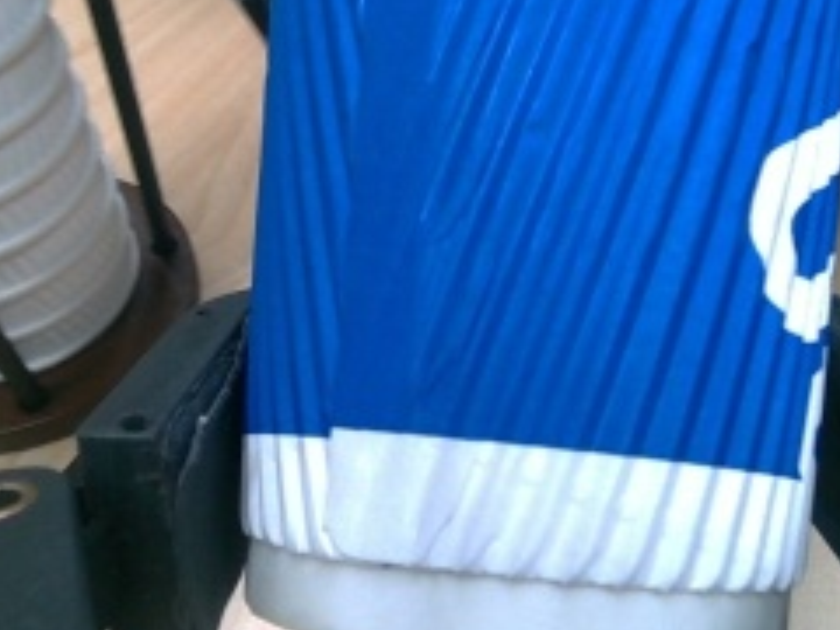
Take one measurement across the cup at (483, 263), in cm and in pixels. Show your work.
Physical size ≈ 5.0 cm
Opposite edges: (256, 250), (829, 284)
Size in pixels = √((829 − 256)² + (284 − 250)²) = 574 px
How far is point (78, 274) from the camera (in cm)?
20.7
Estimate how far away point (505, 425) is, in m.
0.061
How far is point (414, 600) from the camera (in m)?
0.062
